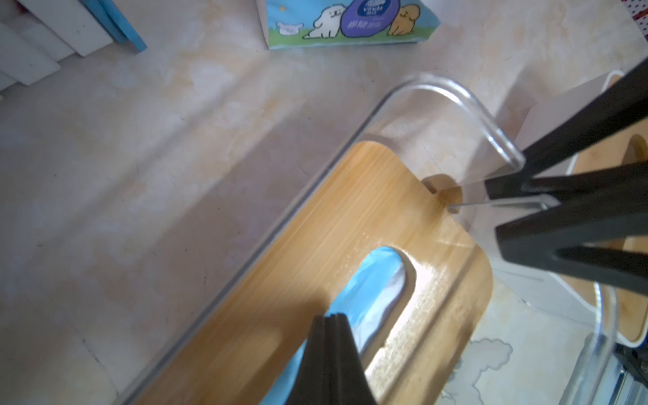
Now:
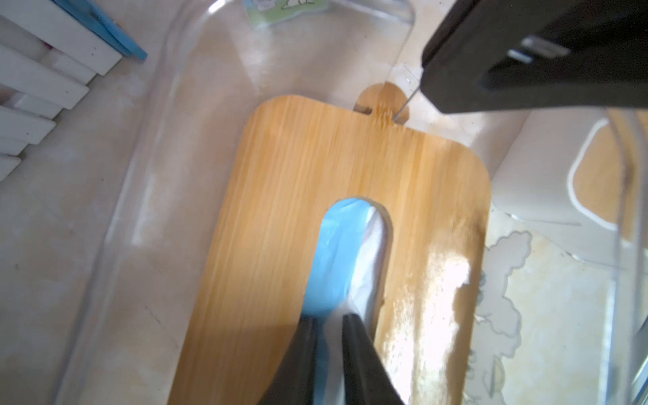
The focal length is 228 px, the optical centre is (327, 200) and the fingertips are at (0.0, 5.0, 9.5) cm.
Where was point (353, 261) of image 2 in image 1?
[373, 298]
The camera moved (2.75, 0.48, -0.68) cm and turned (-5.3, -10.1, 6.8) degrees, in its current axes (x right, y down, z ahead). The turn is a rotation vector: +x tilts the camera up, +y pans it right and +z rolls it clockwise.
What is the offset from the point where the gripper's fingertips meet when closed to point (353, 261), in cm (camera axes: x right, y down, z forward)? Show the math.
In image 1: (373, 298)
Lens distortion: small
With the camera's turn undone = (373, 298) rotated by (5.3, 10.1, -6.8) degrees = (425, 270)
Disparity in x = 425 − 353 = 72 px
Pixels from centre = 425 − 327 = 98 px
Depth = (focal length × move right − pixels from centre × move ahead) / disparity = (228 × 2.75 − 98 × (-0.68)) / 72 = (627 − (-66.64)) / 72 = 693.64 / 72 = 9.6 cm
Right of the camera ≈ 1.1 cm
Down from the camera ≈ 2.4 cm
From the fingertips = (right, down, depth) − fingertips = (1.1, 2.4, 9.6) − (0.0, 5.0, 9.5) = (1.1, -2.6, 0.1) cm
Between the fingers? no
